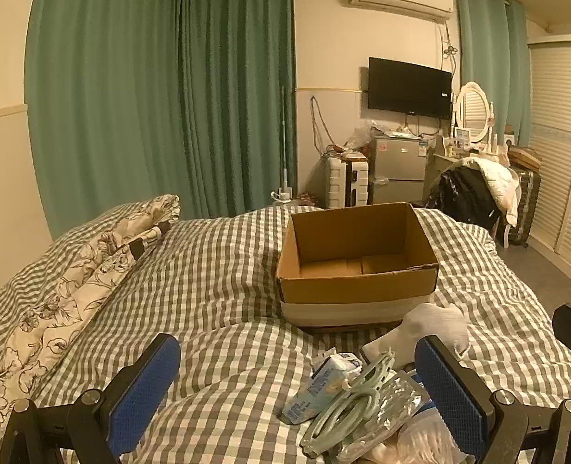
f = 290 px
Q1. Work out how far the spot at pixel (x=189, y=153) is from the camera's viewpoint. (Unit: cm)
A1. about 220 centimetres

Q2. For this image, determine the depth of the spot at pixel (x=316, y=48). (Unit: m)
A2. about 1.90 metres

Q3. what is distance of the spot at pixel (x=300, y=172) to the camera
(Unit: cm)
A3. about 230 centimetres

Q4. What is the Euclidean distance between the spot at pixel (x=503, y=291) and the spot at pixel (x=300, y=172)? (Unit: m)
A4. about 2.04 metres

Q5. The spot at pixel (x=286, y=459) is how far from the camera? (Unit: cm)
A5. about 17 centimetres

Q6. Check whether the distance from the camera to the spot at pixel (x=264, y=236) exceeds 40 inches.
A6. no

